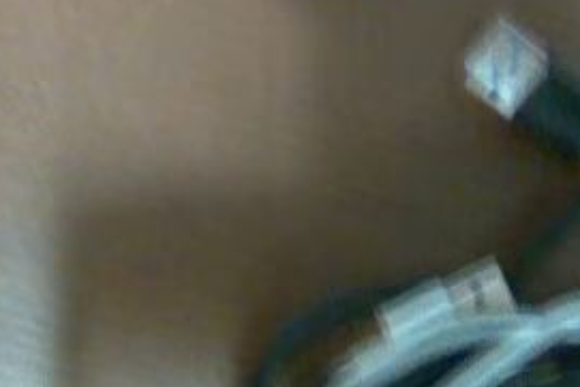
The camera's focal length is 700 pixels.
How far does the camera sit from the grey connector near (506,56)?
A. 4 inches B. 6 inches
-> B.
